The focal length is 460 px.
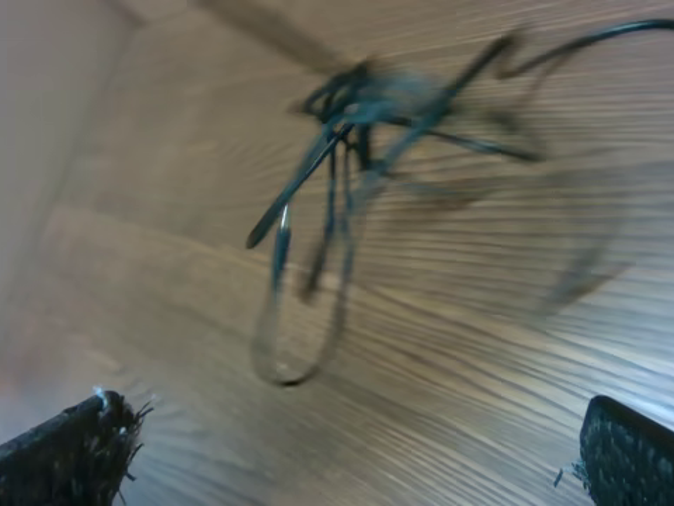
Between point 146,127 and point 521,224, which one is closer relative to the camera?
point 521,224

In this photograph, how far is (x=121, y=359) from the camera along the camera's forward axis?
0.538 metres

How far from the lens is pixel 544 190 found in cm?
29.0

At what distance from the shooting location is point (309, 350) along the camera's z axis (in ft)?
1.209

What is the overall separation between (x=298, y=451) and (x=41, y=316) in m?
0.572

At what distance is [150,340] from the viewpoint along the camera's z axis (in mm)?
513

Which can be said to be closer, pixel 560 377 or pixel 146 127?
pixel 560 377

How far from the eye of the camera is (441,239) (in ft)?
1.069

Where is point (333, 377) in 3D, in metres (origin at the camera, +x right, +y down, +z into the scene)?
(-0.002, 0.094, 0.345)

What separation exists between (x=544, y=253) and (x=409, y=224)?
10.5 centimetres

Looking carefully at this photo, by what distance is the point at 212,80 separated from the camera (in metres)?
0.636

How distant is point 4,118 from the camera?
0.802 m

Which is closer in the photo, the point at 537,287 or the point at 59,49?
the point at 537,287

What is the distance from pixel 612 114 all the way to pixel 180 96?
593 millimetres

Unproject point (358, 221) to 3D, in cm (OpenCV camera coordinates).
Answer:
(1.9, -2.6, 38.2)

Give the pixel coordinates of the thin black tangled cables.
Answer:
(348, 107)

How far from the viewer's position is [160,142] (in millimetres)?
670

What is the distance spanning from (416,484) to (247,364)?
186 mm
